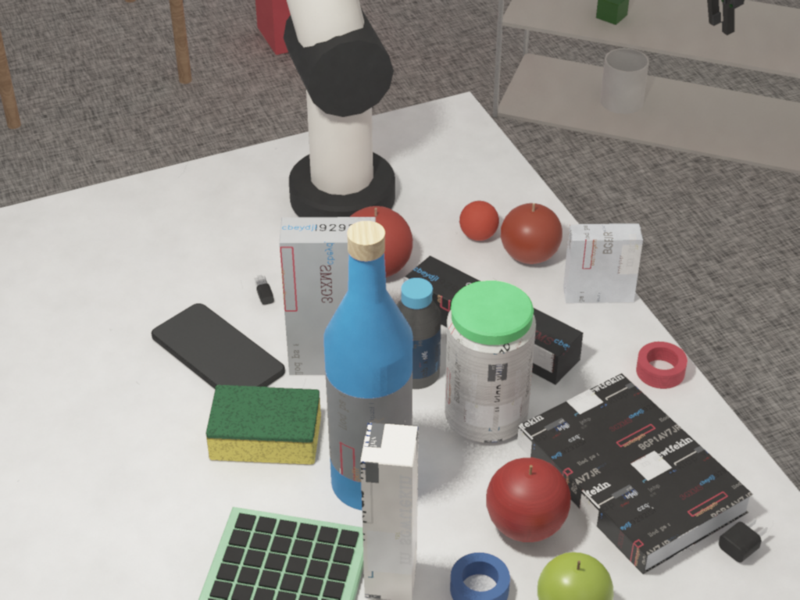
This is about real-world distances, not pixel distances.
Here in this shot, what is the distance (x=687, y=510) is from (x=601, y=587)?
0.457 feet

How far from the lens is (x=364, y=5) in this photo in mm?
3370

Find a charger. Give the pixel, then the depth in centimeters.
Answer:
[741,541], 127.1 centimeters

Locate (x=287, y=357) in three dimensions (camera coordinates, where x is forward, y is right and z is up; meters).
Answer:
(1.433, -0.112, -0.057)

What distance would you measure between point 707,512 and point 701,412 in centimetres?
15.3

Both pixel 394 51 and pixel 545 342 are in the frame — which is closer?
pixel 545 342

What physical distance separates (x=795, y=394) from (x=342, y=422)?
1387 mm

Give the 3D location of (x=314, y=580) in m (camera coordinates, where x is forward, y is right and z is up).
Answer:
(1.242, -0.074, -0.243)

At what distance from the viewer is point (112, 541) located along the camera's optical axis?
4.248 ft

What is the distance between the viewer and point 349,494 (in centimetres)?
131.2

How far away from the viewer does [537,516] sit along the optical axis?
1.250m

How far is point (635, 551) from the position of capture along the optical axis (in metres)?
1.262

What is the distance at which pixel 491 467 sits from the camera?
1.359 meters

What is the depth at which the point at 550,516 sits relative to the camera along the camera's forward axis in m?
1.253

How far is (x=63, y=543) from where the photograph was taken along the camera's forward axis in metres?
1.293

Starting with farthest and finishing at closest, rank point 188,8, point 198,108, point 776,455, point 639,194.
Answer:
point 188,8 → point 198,108 → point 639,194 → point 776,455

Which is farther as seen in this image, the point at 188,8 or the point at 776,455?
the point at 188,8

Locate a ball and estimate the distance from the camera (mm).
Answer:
[479,220], 1575 mm

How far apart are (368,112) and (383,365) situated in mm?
448
